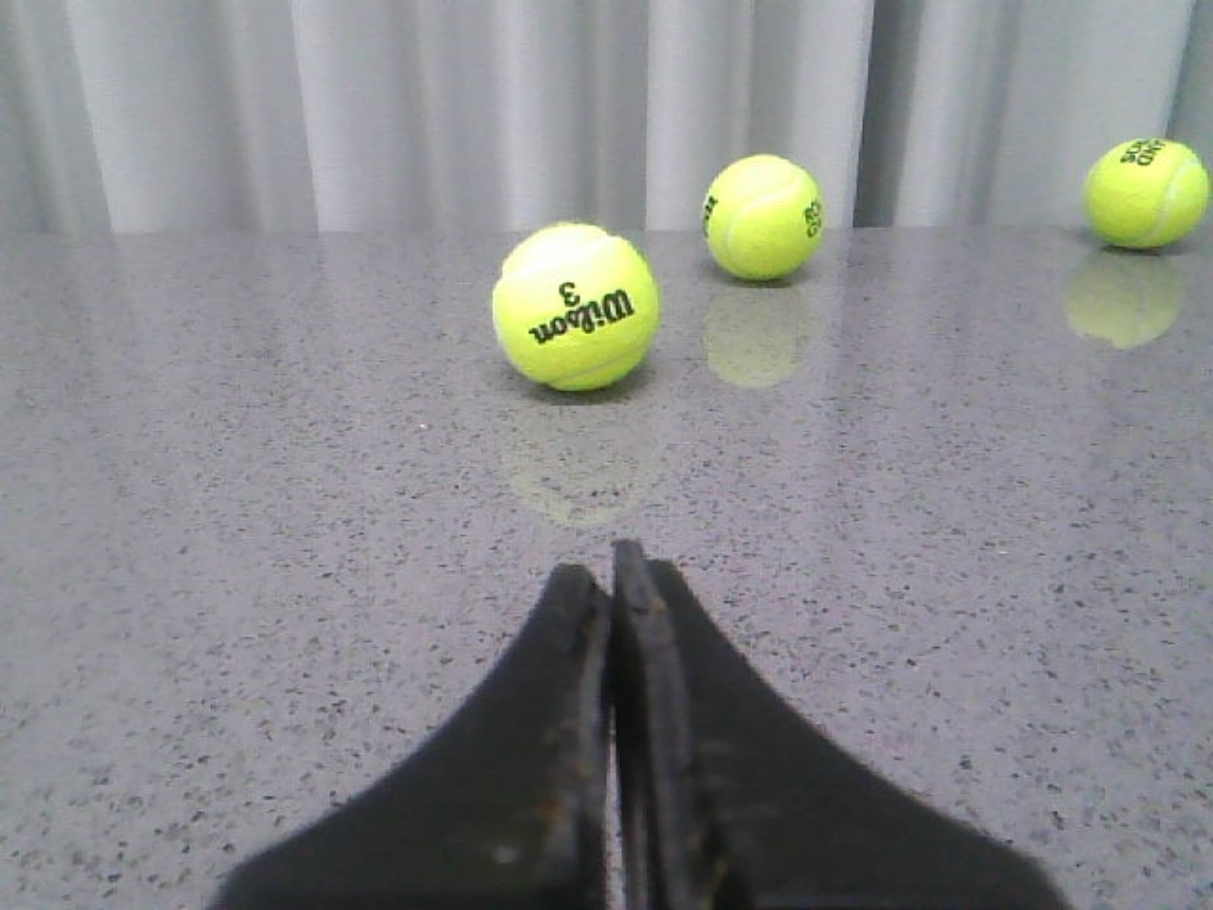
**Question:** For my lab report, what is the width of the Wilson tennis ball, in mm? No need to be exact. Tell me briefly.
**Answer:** About 69 mm.

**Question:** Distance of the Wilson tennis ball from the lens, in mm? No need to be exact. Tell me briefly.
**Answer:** Depth: 359 mm.

